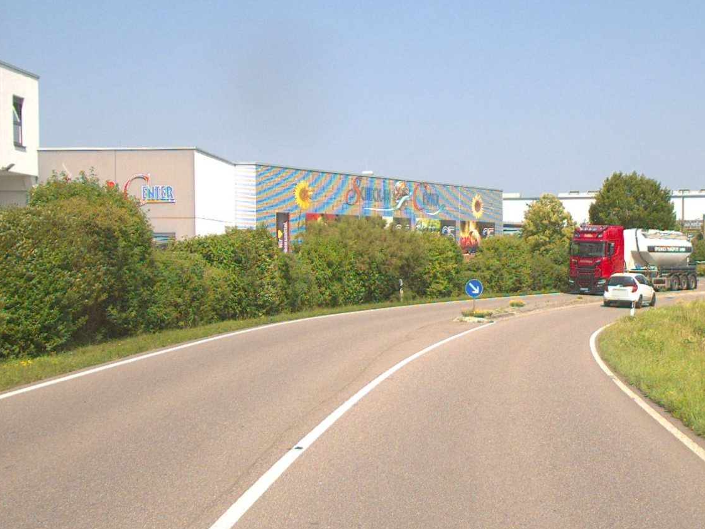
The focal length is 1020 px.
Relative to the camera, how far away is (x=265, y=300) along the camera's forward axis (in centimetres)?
3150

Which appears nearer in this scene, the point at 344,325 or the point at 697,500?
the point at 697,500

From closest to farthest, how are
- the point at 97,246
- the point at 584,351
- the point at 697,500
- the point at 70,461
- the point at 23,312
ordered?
1. the point at 697,500
2. the point at 70,461
3. the point at 23,312
4. the point at 97,246
5. the point at 584,351

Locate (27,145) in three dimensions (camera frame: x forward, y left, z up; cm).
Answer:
(4864, 1494, 522)

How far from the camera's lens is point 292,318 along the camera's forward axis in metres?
31.3

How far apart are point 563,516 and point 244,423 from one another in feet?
15.5

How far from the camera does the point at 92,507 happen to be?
6.84 metres

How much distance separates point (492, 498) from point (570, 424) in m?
4.09

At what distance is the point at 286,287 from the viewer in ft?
113

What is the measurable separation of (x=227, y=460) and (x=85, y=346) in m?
11.9

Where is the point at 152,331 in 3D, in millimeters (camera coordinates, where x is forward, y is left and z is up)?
(23427, 4486, -1446)

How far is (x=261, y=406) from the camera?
12082 millimetres

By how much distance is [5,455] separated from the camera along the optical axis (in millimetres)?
8754

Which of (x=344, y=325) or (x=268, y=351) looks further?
(x=344, y=325)

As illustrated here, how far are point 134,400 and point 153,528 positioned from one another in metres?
6.33

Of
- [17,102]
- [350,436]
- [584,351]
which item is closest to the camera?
[350,436]

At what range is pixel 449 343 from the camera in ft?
79.5

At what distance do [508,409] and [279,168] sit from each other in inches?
1857

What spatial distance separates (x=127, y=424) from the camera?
10517 millimetres

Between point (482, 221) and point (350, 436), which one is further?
point (482, 221)

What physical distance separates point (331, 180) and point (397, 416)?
51623 mm

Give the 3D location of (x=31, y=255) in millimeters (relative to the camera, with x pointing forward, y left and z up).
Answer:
(17924, 5440, 139)

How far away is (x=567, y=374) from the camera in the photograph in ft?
56.0
